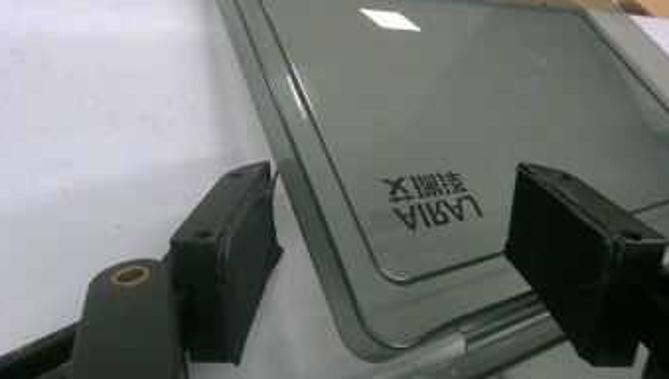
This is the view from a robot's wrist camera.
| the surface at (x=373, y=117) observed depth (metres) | 0.129 |
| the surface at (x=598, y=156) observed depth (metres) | 0.171 |
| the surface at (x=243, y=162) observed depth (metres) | 0.113 |
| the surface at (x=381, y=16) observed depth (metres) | 0.158 |
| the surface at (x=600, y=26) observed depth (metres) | 0.222 |
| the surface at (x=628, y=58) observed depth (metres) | 0.218 |
